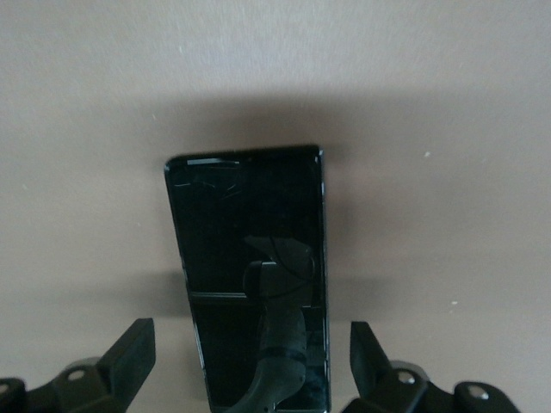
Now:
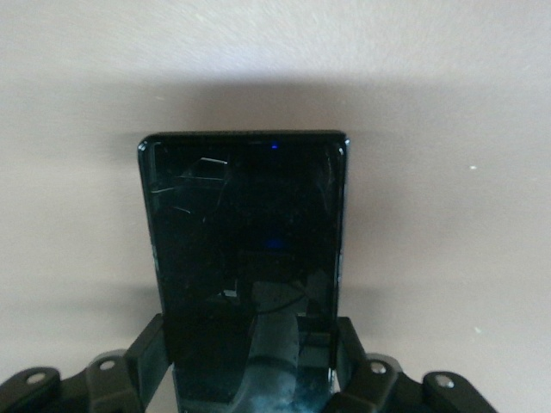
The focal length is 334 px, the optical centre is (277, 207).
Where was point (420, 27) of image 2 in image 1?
[363, 38]
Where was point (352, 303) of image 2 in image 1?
[335, 284]
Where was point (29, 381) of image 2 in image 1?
on the gripper
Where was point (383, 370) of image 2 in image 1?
on the gripper
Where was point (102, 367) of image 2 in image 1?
on the gripper
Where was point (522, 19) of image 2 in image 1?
[449, 25]
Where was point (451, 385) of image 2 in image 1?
on the gripper
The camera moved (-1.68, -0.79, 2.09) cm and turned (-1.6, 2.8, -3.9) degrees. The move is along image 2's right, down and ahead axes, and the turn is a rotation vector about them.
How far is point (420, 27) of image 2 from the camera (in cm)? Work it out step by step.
Same point in image 1: (363, 38)
Lens distortion: small
With the camera's turn undone = (363, 38) rotated by (1.6, -2.8, 3.9) degrees = (358, 34)
Disparity in x = 358 - 420 = -62 px
Pixels from centre = 358 - 277 = 81 px
Depth = (focal length × move right - pixels from centre × move ahead) / disparity = (334 × (-1.68) - 81 × 2.09) / (-62) = (-561.12 - 169.29) / (-62) = -730.41 / (-62) = 11.8 cm
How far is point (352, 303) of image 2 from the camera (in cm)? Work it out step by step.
Same point in image 1: (335, 284)
Lens distortion: small
With the camera's turn undone = (335, 284) rotated by (1.6, -2.8, 3.9) degrees = (313, 277)
Disparity in x = 313 - 352 = -39 px
Pixels from centre = 313 - 277 = 36 px
Depth = (focal length × move right - pixels from centre × move ahead) / disparity = (334 × (-1.68) - 36 × 2.09) / (-39) = (-561.12 - 75.24) / (-39) = -636.36 / (-39) = 16.3 cm
